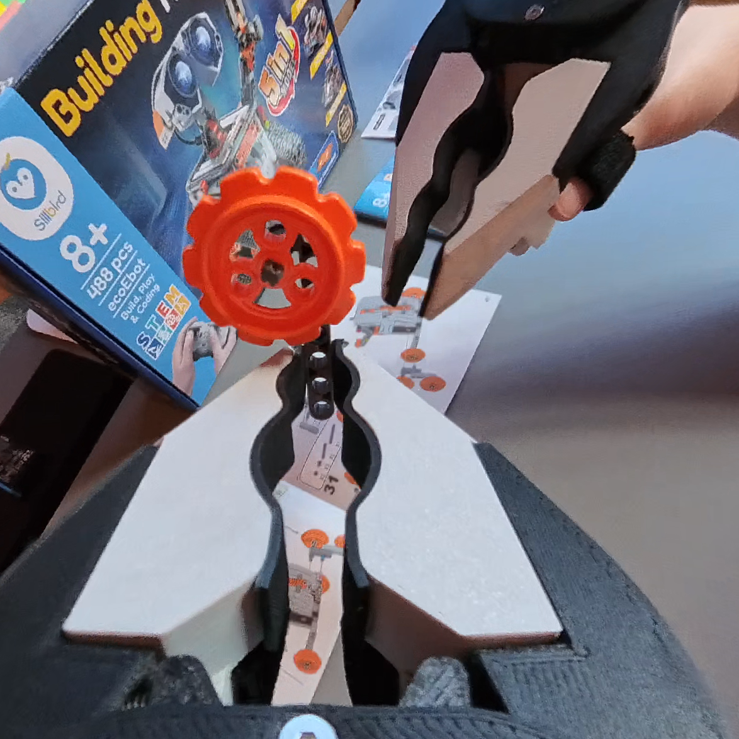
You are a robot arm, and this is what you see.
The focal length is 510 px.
Which is closest to the camera between the orange gear at [274, 255] and point [292, 47]?
Answer: orange gear at [274, 255]
Which is closest to the camera between the instruction sheet at [432, 345] and the blue kit box at [138, 104]?
Answer: blue kit box
Which is closest to the camera between the grey table at [700, 444] and point [615, 324]?
Answer: grey table at [700, 444]
Which is closest to the camera between point [682, 481] and point [705, 11]?
Answer: point [705, 11]
